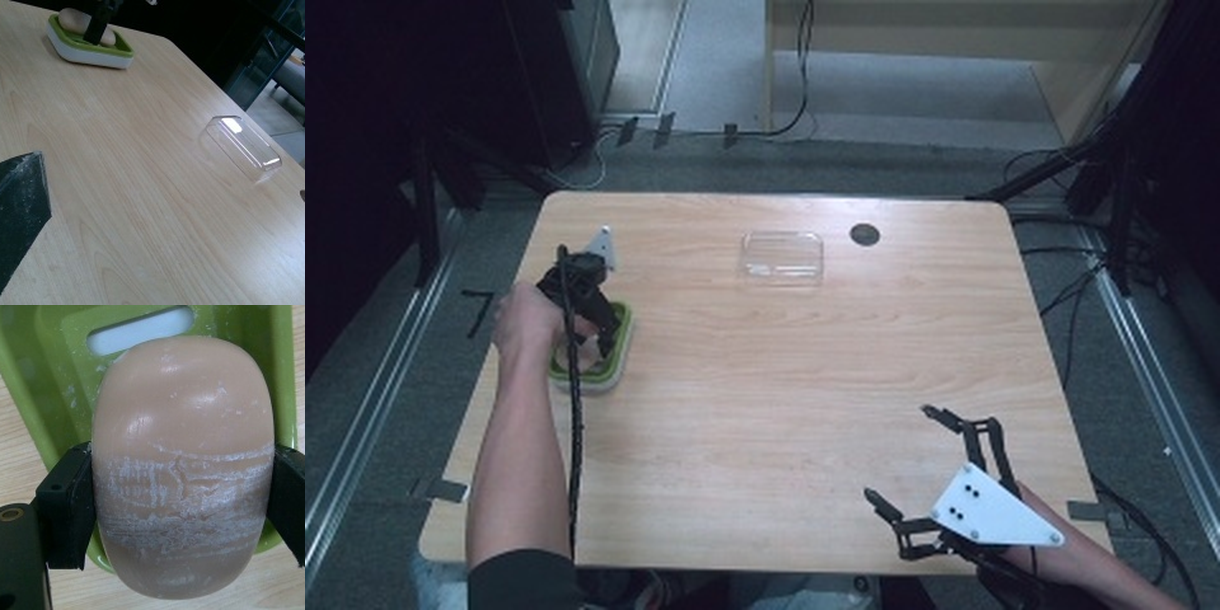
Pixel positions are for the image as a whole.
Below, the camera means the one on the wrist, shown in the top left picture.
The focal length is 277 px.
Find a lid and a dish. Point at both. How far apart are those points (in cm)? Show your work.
Lid: pixel (243, 149), depth ≈ 44.2 cm
Dish: pixel (90, 45), depth ≈ 42.9 cm
Offset across the image ≈ 29.0 cm
Depth offset = 44.2 − 42.9 = 1.3 cm
Distance = √(offset across the image² + depth offset²) = √(29.0² + 1.3²) = 29.0 cm
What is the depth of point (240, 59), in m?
1.501
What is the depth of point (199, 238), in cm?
28.9
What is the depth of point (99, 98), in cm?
39.6
